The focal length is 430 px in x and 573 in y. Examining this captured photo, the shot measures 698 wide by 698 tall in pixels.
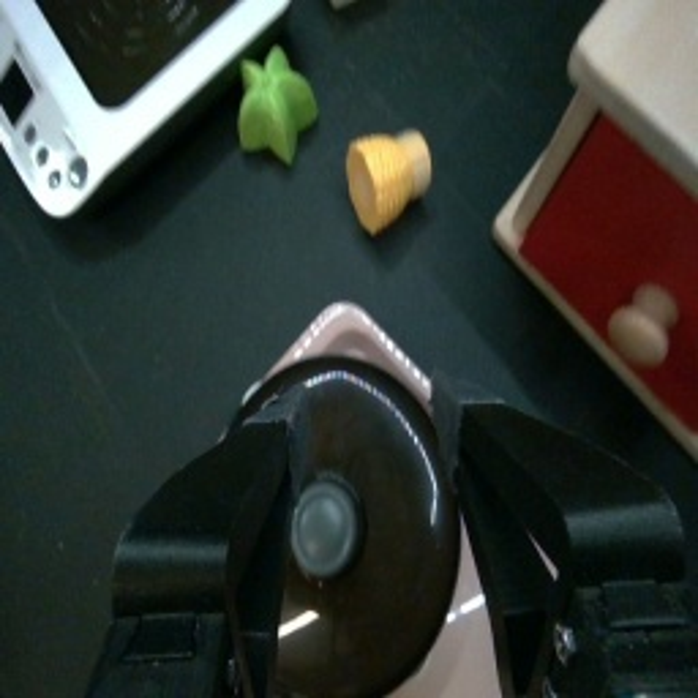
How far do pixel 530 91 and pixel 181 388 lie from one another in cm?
26.1

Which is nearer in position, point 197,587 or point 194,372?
point 197,587

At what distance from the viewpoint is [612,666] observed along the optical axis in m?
0.066

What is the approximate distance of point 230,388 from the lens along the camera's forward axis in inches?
9.69

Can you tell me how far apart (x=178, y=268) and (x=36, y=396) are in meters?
0.099

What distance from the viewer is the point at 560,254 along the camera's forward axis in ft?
0.732

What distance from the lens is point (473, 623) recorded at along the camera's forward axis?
21.2 centimetres

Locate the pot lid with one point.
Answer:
[342, 505]

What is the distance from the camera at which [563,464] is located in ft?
0.289

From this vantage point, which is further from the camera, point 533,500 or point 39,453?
point 39,453

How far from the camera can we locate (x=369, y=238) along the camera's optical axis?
0.262 metres

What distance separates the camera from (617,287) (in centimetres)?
20.7

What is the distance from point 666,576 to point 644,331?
0.151 metres

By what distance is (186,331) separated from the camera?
0.254m

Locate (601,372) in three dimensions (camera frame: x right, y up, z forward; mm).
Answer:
(140, -11, 239)

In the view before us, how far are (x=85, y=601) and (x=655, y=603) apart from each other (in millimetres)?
257

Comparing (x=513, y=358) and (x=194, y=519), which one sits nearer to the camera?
(x=194, y=519)

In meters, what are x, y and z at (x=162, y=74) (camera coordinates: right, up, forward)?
(-0.109, 0.118, 0.246)
